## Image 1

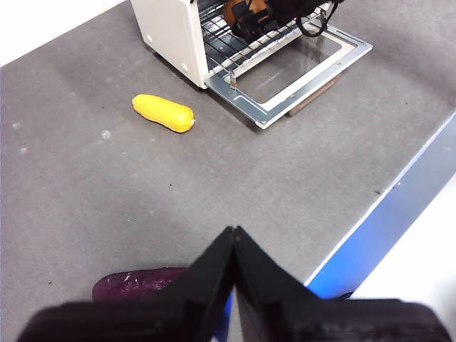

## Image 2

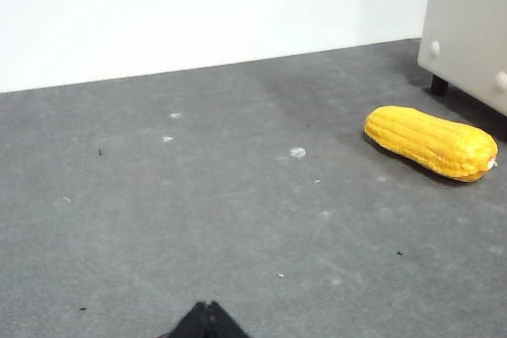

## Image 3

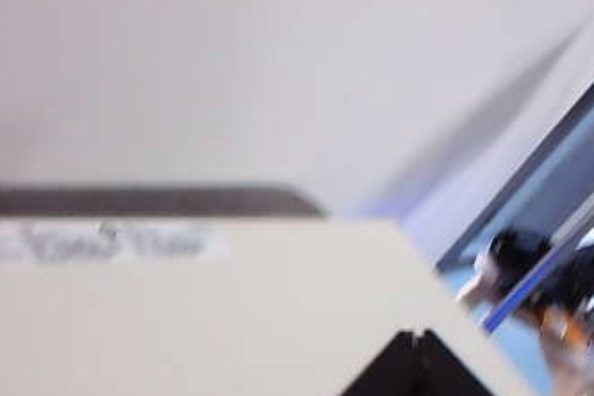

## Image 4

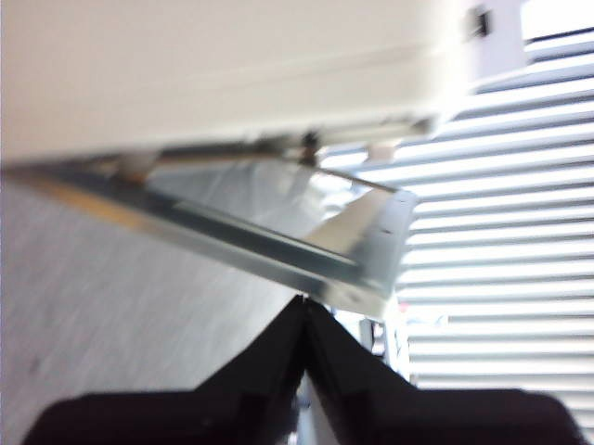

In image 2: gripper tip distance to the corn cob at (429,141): 33.4 centimeters
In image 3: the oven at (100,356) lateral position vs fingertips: 13.7 centimeters to the left
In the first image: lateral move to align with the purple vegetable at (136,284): 12.2 centimeters to the left
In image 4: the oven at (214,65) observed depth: 11.0 centimeters
